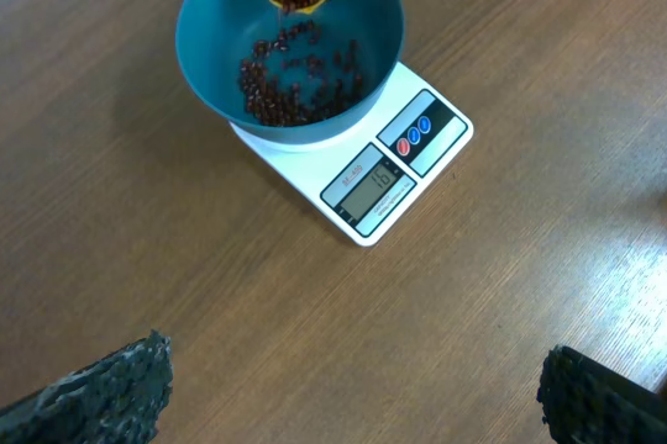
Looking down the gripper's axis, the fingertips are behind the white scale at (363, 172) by 0.263m.
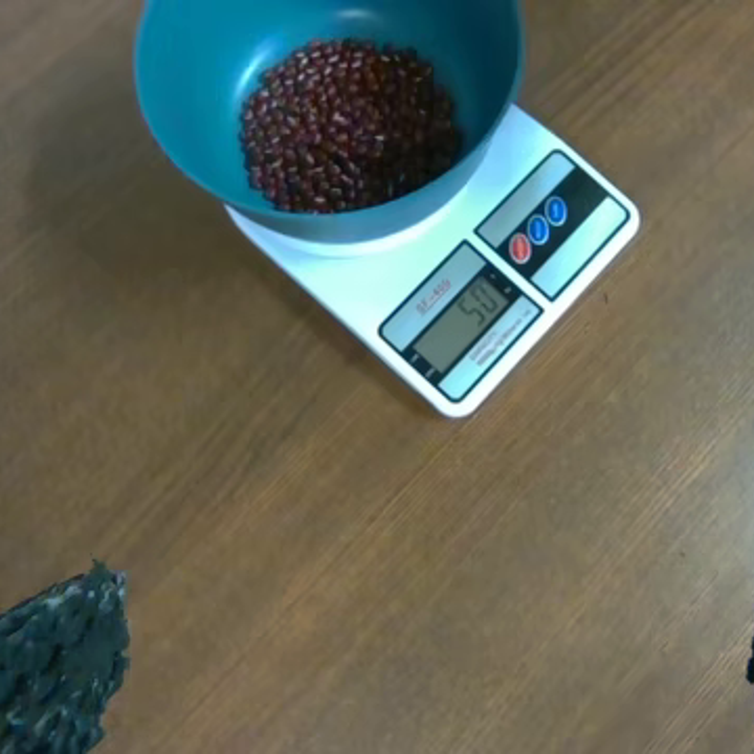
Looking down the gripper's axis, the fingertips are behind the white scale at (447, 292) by 0.262m.
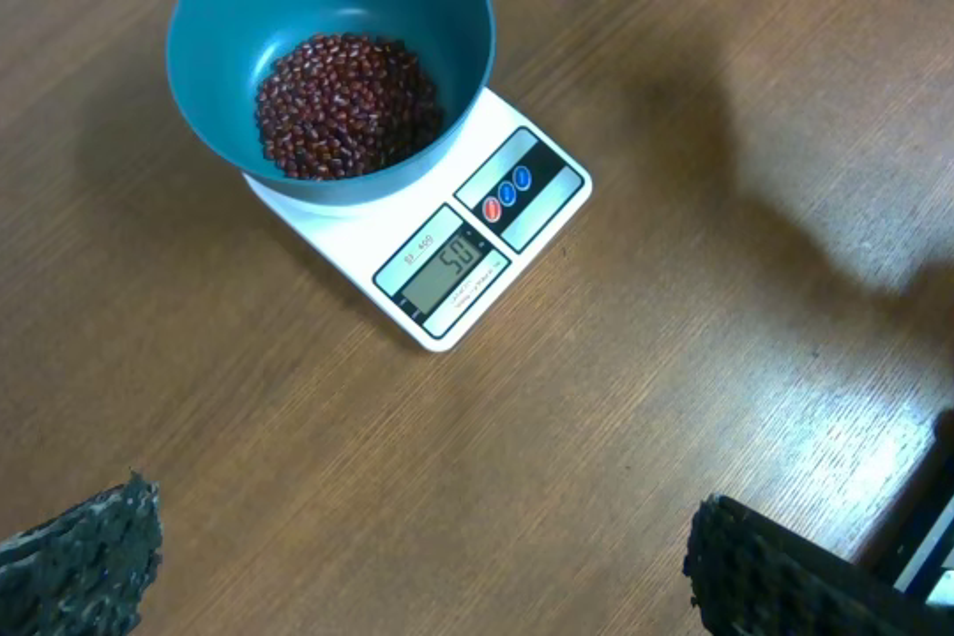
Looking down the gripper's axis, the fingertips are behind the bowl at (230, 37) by 0.299m.
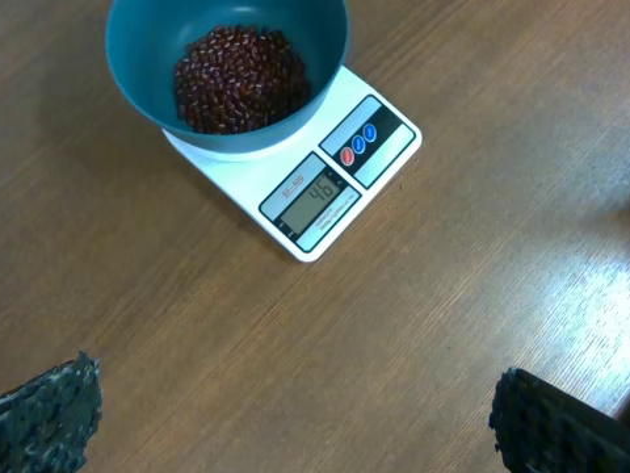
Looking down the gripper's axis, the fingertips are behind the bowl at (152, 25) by 0.299m.
